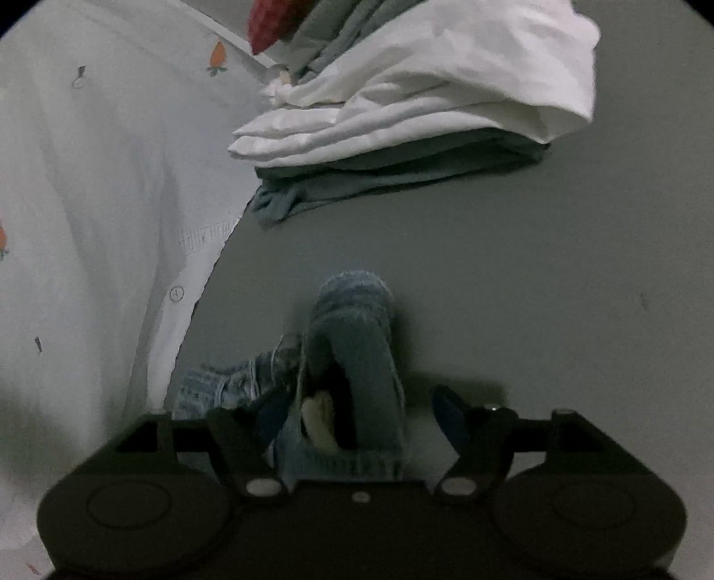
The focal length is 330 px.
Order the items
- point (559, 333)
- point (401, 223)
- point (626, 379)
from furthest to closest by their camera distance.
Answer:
point (401, 223) → point (559, 333) → point (626, 379)

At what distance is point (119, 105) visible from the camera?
35.3 centimetres

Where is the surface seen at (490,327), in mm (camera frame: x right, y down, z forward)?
(69, 14, 169)

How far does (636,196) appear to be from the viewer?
5.01 inches

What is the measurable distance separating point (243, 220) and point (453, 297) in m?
0.432

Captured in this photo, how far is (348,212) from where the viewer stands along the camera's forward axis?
0.994 feet

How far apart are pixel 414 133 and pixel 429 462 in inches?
7.39

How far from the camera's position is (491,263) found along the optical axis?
0.182m

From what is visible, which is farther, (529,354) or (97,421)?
(97,421)

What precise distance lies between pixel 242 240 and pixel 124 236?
20.7 centimetres

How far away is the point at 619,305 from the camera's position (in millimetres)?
123

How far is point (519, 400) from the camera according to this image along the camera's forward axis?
14.4 cm

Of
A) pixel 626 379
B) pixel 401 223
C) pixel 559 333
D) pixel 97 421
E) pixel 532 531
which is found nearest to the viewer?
pixel 532 531

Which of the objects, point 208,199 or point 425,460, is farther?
point 208,199

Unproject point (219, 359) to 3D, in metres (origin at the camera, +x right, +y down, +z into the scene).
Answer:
(-0.177, 0.075, 0.391)

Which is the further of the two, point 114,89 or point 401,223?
point 114,89

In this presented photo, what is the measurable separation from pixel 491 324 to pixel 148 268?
20.89 inches

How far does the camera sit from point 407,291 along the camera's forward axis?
220mm

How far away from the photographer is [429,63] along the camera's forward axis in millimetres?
144

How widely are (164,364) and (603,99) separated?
2.278 feet

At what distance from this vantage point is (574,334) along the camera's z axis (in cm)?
13.6

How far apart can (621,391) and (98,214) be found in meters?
0.621

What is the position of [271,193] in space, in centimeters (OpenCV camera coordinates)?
(-10.6, -12.6, 37.3)
